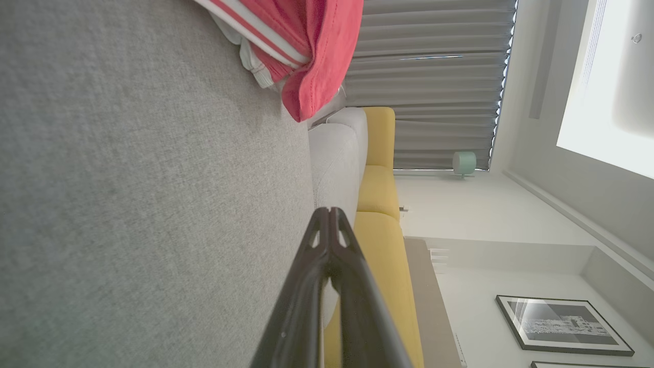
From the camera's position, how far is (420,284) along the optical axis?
152.1cm

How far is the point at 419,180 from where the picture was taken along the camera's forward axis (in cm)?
329.7

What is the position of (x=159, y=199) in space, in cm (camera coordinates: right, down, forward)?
(-8.4, 0.2, 12.3)

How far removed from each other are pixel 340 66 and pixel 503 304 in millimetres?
2104

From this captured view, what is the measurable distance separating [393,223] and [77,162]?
167.4cm

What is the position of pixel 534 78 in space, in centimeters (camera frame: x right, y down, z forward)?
(252.6, -143.2, 295.1)

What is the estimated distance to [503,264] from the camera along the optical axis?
195.7 centimetres

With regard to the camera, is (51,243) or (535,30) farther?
(535,30)

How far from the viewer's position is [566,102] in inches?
94.53

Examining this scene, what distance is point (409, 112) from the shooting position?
3451mm

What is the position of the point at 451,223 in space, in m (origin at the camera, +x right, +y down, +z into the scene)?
(1.094, 0.244, 2.191)

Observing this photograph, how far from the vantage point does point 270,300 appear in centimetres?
24.2

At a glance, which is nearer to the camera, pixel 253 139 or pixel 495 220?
pixel 253 139

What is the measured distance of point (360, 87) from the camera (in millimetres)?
3422

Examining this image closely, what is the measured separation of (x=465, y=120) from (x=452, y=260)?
7.236 ft

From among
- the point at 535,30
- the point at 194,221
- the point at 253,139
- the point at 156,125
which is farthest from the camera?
the point at 535,30

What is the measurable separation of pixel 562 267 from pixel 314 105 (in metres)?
2.56

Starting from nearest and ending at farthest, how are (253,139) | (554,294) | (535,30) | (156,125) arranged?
(156,125) → (253,139) → (554,294) → (535,30)

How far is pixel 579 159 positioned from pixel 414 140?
180.1 cm

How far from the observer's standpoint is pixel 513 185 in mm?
3005

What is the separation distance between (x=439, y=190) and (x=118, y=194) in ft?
10.44

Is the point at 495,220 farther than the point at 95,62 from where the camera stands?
Yes

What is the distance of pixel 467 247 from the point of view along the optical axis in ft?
6.44
